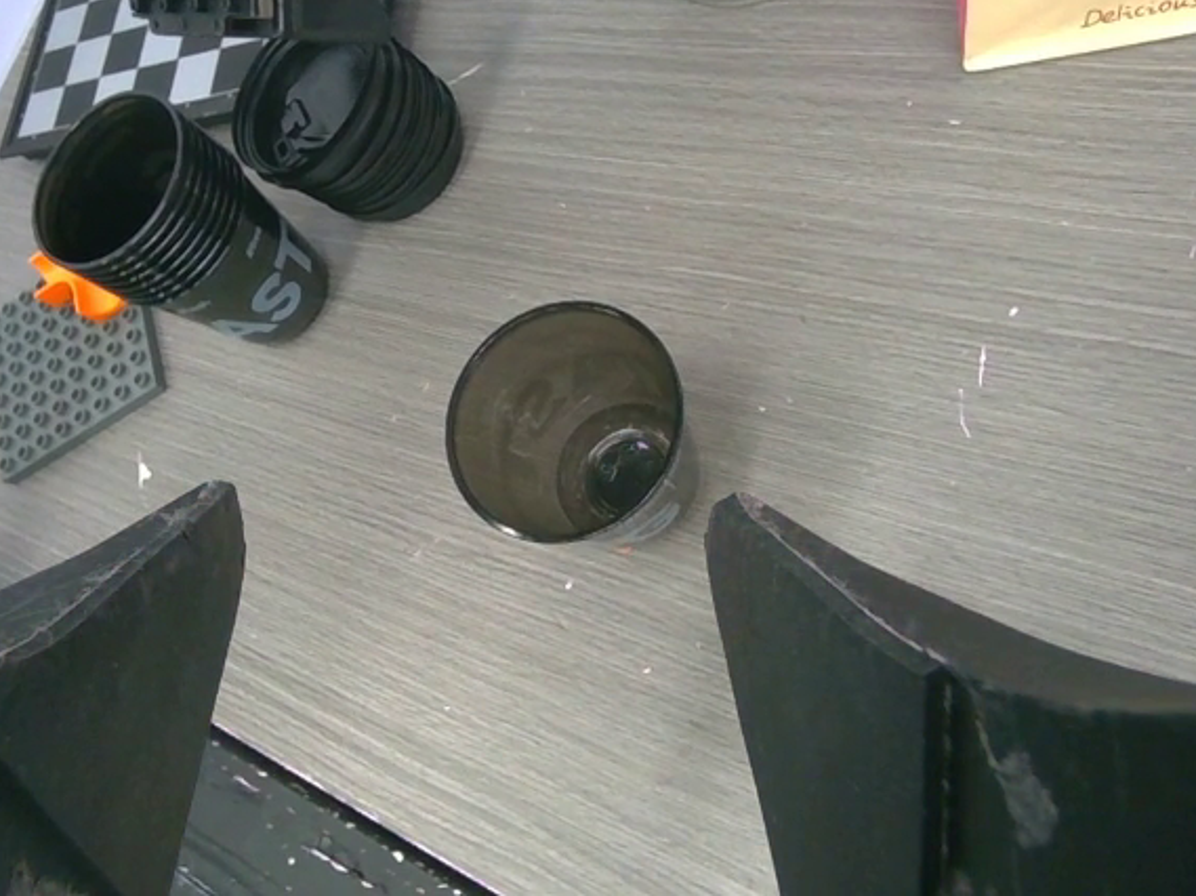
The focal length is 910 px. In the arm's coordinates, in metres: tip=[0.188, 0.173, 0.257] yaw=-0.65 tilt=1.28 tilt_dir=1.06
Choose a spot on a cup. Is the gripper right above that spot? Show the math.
Cup: pixel (572, 465)
Going straight down, the gripper lands at: (744, 653)
Offset right in the picture: about -0.061 m
Offset up in the picture: about 0.079 m
Picture right, in the arm's axes = (cos(yaw), sin(yaw)) = (cos(-0.65), sin(-0.65)) = (0.796, -0.605)
Picture up, in the arm's axes = (-sin(yaw), cos(yaw)) = (0.605, 0.796)
Move = offset right * picture right + offset up * picture up = -0.061 * (0.796, -0.605) + 0.079 * (0.605, 0.796) = (-0.001, 0.100) m
Goal = tip + move = (0.188, 0.173) + (-0.001, 0.100) = (0.187, 0.273) m
Length of the move = sqrt((-0.001)^2 + 0.100^2) = 0.100 m
Lined up (within 0.02 m)? 0.100 >= 0.02, so no
